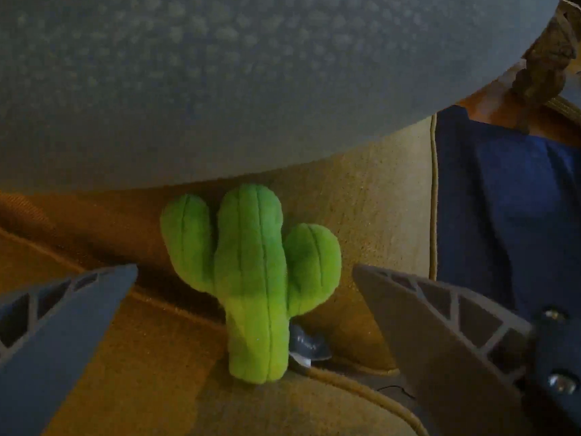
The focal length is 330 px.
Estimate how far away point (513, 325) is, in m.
0.062
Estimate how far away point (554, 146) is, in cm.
122.5
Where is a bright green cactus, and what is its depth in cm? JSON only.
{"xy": [266, 280], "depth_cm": 16.4}
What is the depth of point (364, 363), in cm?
21.3
